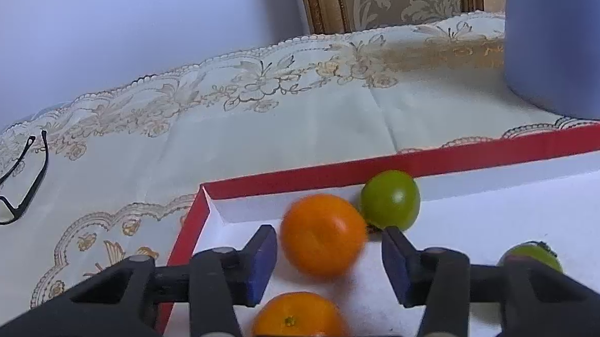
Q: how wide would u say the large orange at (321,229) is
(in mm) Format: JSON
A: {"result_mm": 44}
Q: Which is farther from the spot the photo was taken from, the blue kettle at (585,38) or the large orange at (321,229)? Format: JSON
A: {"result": "blue kettle"}
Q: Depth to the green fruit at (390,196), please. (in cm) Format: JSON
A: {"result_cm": 20.0}
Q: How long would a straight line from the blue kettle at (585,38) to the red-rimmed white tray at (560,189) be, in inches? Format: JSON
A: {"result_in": 4.9}
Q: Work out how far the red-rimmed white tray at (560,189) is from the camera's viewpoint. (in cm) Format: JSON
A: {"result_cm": 20.8}
